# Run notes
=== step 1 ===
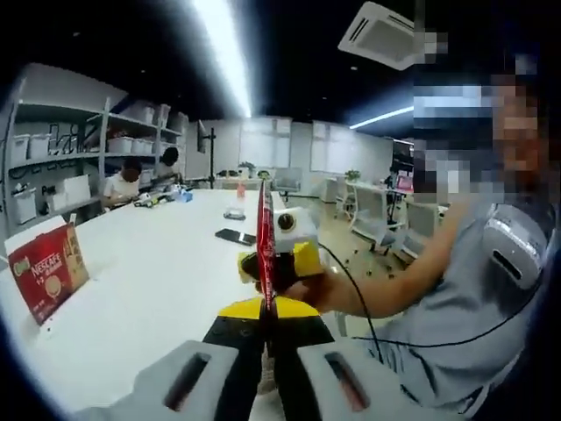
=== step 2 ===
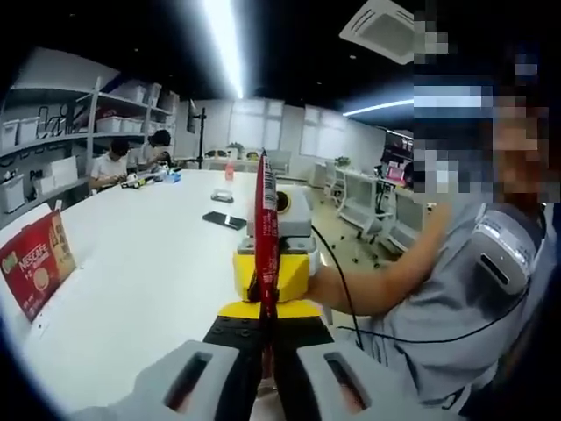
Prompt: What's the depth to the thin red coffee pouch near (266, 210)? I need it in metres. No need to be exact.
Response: 0.1

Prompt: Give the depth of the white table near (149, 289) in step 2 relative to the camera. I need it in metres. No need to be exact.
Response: 0.3

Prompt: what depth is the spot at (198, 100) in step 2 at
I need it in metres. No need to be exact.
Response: 4.4

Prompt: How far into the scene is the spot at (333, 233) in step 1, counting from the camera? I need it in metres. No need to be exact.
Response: 3.0

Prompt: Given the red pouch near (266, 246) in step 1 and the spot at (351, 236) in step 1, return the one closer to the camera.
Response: red pouch near (266, 246) in step 1

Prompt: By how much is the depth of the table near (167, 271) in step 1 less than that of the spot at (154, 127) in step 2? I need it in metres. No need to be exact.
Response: 2.5

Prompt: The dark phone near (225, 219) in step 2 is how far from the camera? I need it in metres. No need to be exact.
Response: 0.7

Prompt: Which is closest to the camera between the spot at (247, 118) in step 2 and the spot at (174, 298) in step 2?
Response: spot at (174, 298) in step 2

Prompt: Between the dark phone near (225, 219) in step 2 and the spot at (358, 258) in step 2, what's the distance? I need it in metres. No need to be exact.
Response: 1.8

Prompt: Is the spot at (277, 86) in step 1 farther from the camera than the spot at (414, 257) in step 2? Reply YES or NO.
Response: YES.

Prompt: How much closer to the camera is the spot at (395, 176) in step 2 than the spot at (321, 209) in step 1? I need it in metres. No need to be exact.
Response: 2.2

